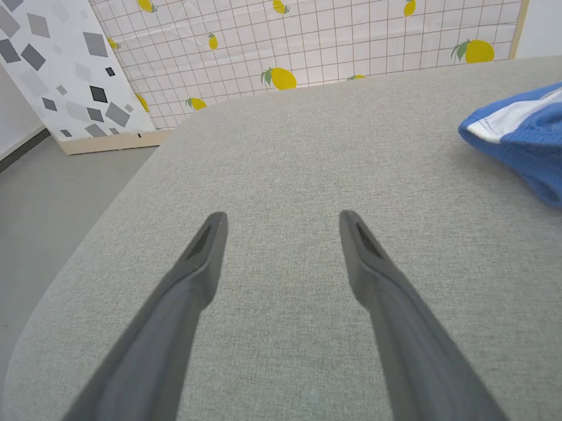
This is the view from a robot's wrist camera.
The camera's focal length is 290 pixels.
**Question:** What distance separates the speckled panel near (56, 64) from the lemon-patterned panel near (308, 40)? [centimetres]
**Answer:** Looks like 96.1cm.

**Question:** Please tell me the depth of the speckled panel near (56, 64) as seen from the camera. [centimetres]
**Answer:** Its depth is about 102.2cm.

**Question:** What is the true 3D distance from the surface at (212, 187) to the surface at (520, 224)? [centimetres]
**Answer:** They're about 27.0cm apart.

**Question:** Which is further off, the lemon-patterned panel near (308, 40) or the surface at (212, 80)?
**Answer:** That would be the surface at (212, 80).

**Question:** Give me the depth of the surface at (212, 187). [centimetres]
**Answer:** Around 31.1cm.

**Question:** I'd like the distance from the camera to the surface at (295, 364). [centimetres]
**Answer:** Estimated at 18.0cm.

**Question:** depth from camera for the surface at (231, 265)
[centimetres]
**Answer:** That's 23.6cm.

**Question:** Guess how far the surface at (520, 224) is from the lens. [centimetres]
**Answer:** Around 20.3cm.

